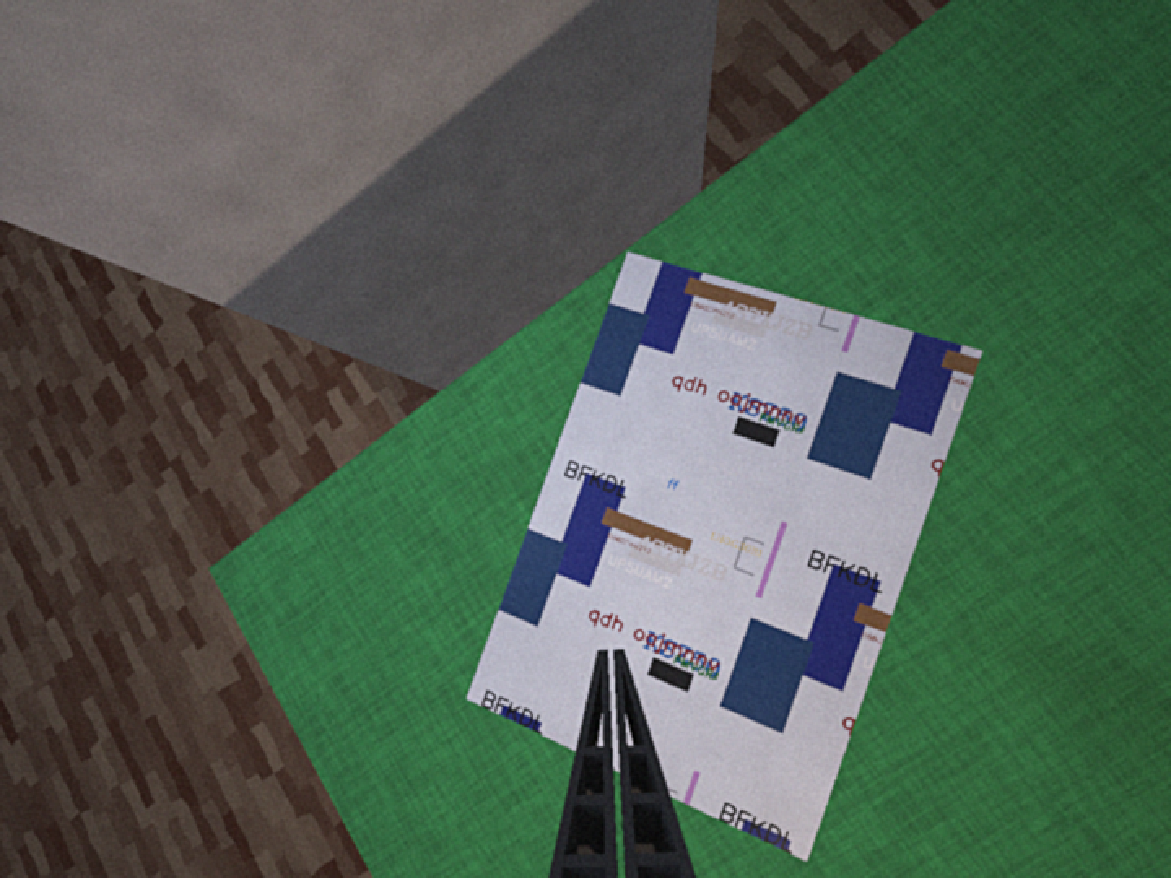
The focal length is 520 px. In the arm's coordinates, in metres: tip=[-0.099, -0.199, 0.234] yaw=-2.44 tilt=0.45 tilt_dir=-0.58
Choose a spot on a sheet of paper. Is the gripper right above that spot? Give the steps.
Sheet of paper: pixel (727, 537)
Going straight down, the gripper lands at: (649, 552)
Gap right in the image ≈ 0.046 m
Gap up in the image ≈ 0.008 m
Image right, in the arm's axes = (cos(yaw), sin(yaw)) = (cos(-2.44), sin(-2.44)) = (-0.764, -0.645)
Image up, in the arm's axes = (-sin(yaw), cos(yaw)) = (0.645, -0.764)
Move = gap right * image right + gap up * image up = 0.046 * (-0.764, -0.645) + 0.008 * (0.645, -0.764) = (-0.030, -0.036) m
Goal = tip + move = (-0.099, -0.199) + (-0.030, -0.036) = (-0.129, -0.235) m
Distance to move = sqrt((-0.030)^2 + (-0.036)^2) = 0.047 m
Lined up (within 0.02 m)? 0.047 >= 0.02, so no
